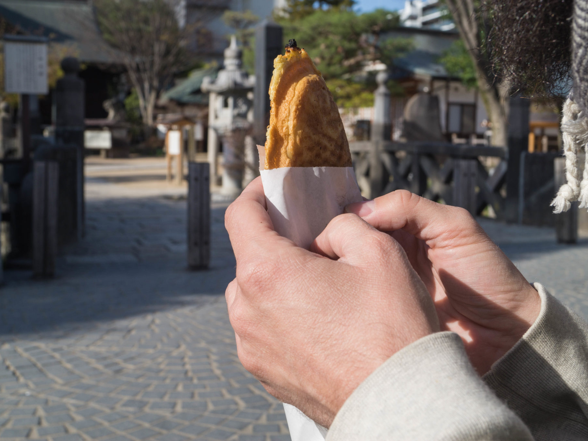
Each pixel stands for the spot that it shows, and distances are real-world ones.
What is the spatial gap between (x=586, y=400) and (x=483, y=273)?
0.31m

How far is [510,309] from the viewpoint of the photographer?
118 cm

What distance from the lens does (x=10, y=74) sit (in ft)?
20.7

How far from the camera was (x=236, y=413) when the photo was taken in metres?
2.91

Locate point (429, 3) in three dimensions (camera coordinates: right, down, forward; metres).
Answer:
(11.53, -18.43, 47.47)

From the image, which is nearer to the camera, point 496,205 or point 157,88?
point 496,205

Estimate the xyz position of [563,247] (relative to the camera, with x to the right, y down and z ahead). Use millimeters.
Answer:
(3257, 329, 6764)

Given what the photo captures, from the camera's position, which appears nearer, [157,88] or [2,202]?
[2,202]

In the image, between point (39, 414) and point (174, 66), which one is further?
point (174, 66)

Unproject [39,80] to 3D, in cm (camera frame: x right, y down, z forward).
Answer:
(-296, -162, 646)

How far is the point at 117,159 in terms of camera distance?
23288mm

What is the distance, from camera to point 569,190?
3.35ft

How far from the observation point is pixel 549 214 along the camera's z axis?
8.22m

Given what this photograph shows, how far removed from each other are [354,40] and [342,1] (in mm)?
5407

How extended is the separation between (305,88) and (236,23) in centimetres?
2576

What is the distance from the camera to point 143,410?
114 inches

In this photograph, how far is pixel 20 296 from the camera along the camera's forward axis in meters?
4.67

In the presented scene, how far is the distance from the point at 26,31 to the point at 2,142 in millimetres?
9993

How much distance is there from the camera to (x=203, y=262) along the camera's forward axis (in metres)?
5.66

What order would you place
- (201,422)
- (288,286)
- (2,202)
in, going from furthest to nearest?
(2,202), (201,422), (288,286)

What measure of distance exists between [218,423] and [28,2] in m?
29.5

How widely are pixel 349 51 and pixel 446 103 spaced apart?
5.42 m

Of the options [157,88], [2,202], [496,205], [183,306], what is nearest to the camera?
[183,306]
